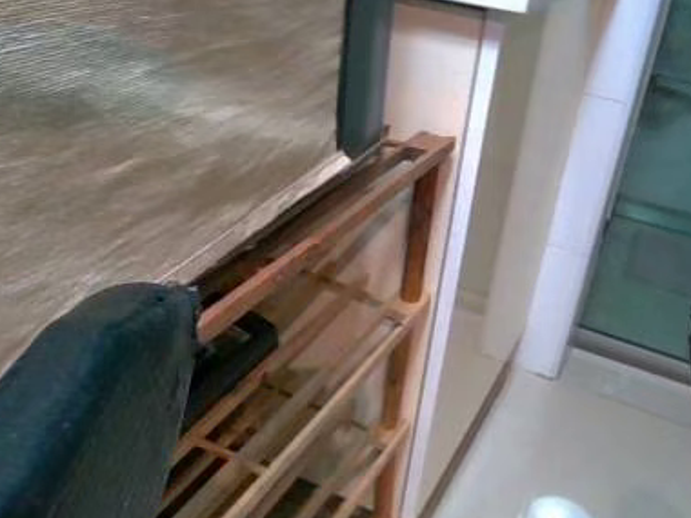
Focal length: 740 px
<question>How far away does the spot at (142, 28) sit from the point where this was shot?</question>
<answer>roughly 30.9 cm</answer>
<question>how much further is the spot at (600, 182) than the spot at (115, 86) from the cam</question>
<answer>roughly 74.4 cm</answer>
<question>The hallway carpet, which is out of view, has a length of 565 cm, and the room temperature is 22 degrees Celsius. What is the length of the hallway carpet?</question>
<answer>The length of the hallway carpet is 565 cm.</answer>
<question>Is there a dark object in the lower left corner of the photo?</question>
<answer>Yes, there is a dark object in the lower left corner.</answer>
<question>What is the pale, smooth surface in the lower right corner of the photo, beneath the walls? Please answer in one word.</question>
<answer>Floor</answer>
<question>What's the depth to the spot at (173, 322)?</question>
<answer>roughly 9.1 cm</answer>
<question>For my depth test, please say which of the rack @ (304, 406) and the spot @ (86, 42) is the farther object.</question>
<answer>the rack</answer>
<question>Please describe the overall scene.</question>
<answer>The photo shows an indoor space with a slatted brown wooden structure standing beside a pale wall. A large, shiny, brownish-silver surface fills the upper left, and a dark object extends into the lower left corner. On the right, there are a light-coloured floor and a greenish glass-like panel.</answer>
